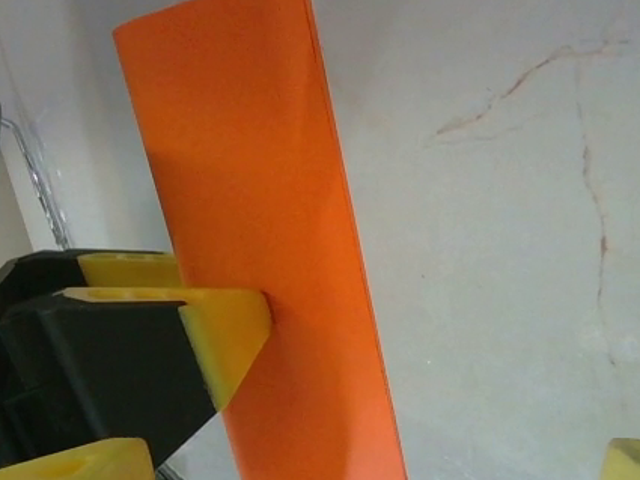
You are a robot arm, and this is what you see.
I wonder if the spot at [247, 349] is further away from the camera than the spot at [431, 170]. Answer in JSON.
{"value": true}
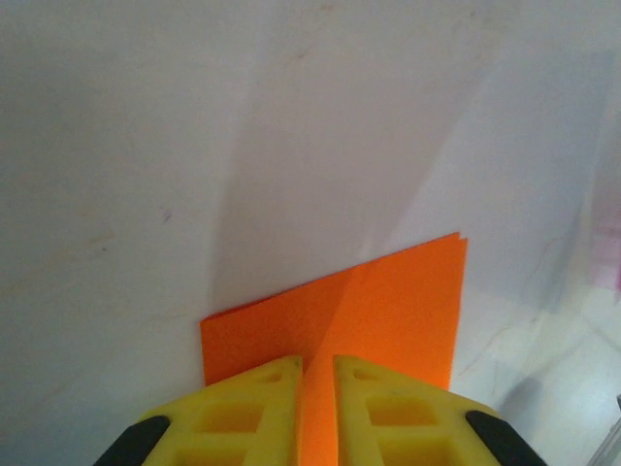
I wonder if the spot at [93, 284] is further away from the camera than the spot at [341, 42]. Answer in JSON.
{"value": false}
